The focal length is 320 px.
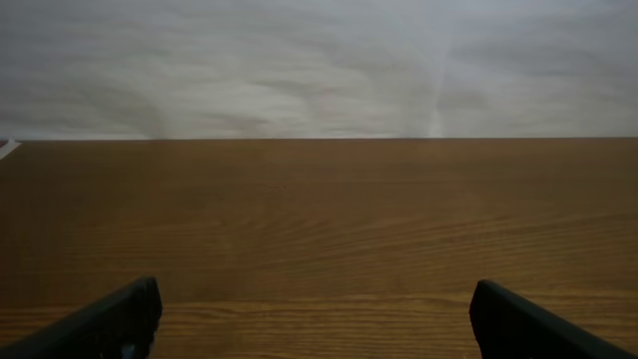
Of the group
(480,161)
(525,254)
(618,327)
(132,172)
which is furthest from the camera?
(480,161)

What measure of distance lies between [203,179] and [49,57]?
1.145 feet

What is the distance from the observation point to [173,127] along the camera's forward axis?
62.1cm

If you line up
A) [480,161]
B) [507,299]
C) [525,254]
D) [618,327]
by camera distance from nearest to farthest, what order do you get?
1. [507,299]
2. [618,327]
3. [525,254]
4. [480,161]

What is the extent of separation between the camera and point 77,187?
18.80 inches

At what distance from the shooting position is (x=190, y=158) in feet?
1.853

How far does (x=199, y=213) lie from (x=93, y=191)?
0.178 m

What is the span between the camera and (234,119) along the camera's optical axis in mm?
619

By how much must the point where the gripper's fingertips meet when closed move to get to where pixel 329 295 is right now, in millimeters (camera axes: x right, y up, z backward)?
(17, -76, -218)

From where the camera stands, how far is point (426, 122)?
63.9 cm

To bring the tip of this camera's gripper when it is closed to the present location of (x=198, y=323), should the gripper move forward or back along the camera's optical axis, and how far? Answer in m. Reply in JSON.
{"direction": "forward", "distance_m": 0.190}

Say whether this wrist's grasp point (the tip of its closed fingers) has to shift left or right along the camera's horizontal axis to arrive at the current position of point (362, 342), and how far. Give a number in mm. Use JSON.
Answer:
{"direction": "right", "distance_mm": 42}

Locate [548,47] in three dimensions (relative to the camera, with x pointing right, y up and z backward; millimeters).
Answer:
(424, 238, -573)

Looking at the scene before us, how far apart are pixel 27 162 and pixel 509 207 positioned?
77.0 cm

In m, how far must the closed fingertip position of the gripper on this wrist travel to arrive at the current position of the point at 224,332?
0.220

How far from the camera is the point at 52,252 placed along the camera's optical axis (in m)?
0.360

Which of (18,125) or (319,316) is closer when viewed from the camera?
(319,316)

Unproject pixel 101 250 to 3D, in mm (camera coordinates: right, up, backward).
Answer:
(-239, -80, -364)

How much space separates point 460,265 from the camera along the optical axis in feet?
1.146

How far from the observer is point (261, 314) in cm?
29.5

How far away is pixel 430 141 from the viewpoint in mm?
644

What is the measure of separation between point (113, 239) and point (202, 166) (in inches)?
7.71

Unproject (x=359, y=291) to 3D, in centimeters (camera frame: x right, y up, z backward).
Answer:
(4.7, -11.0, -31.8)

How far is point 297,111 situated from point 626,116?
2.179 feet

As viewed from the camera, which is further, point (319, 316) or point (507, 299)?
point (319, 316)

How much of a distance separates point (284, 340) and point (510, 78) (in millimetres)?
608
